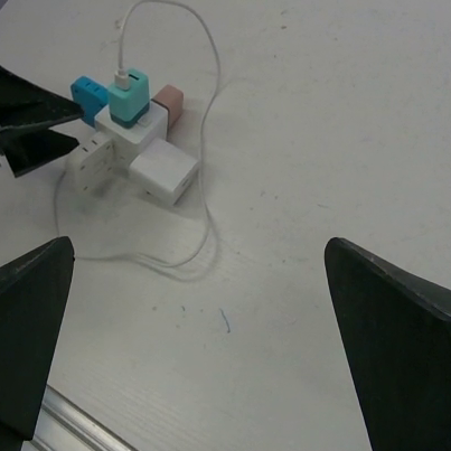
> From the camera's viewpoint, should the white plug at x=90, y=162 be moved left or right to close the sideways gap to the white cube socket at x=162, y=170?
right
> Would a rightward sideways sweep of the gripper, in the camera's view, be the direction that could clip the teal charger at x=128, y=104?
no
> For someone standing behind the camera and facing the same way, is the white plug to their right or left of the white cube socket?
left
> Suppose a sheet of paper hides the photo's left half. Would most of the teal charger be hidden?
yes
